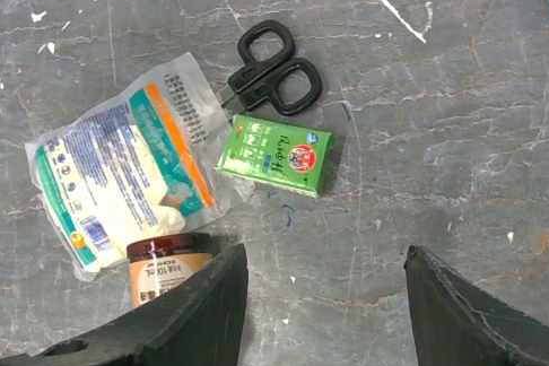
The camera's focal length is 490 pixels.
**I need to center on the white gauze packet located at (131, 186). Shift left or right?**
left

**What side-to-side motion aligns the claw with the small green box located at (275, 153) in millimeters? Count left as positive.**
29

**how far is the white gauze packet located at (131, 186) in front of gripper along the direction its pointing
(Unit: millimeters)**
105

